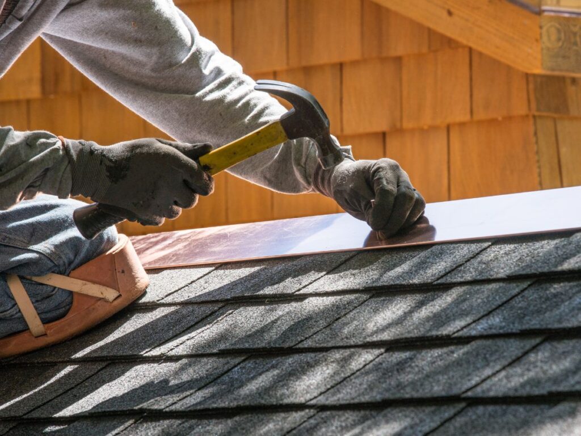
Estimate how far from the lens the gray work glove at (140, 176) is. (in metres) About 1.36 m from the camera.
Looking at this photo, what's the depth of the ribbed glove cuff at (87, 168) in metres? It's roughly 1.36 m from the lens.
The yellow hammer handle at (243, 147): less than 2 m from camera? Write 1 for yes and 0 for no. 1
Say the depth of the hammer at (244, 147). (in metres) 1.37 m from the camera.
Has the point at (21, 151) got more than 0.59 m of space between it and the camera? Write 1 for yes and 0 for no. 1
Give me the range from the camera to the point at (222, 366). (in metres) The depth is 1.26 m.
